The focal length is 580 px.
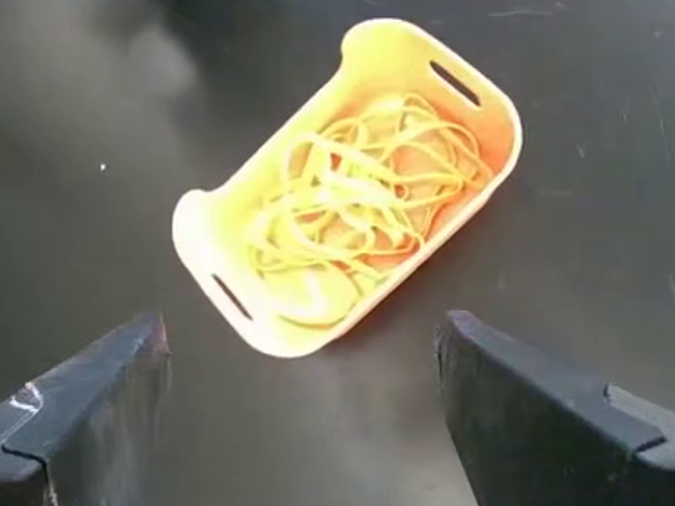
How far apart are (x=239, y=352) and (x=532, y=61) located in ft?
0.73

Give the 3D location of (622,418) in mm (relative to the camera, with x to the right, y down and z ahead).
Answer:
(32, 19, 71)

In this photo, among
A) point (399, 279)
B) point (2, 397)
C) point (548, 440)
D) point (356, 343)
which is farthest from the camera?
point (2, 397)

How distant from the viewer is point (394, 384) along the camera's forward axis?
30.5 cm

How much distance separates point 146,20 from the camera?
38.7 centimetres

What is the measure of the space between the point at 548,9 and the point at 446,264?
0.15 meters

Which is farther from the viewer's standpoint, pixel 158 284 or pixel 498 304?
pixel 158 284

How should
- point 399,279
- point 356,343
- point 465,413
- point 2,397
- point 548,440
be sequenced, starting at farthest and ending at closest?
point 2,397, point 356,343, point 399,279, point 465,413, point 548,440

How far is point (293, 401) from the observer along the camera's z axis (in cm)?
31.5

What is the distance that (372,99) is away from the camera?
317 mm

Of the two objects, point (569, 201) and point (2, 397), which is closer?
point (569, 201)

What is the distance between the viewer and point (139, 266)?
352 millimetres

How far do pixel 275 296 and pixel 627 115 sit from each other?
0.654ft

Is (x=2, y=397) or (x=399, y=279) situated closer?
(x=399, y=279)

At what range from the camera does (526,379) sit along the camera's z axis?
3.16 inches

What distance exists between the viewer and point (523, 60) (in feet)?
1.06

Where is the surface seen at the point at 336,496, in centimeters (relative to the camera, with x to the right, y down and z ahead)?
(-0.1, 12.4, 30.1)

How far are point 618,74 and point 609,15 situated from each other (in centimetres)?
3.4

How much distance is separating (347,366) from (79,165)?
0.23 m

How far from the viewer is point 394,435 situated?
301 millimetres

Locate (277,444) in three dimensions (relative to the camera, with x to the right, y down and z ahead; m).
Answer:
(-0.033, 0.103, 0.312)

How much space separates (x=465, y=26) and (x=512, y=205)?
4.19 inches

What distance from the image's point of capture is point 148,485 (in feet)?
1.06
